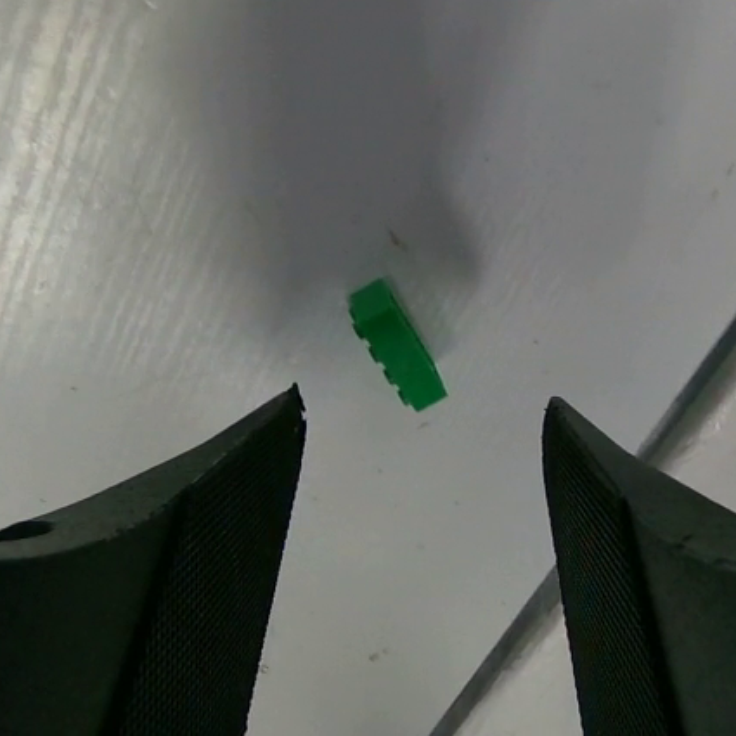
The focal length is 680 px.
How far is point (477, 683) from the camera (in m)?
0.272
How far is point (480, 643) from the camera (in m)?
0.259
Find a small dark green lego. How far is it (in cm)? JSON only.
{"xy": [397, 345], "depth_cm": 16.7}
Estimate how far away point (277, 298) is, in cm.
16.8
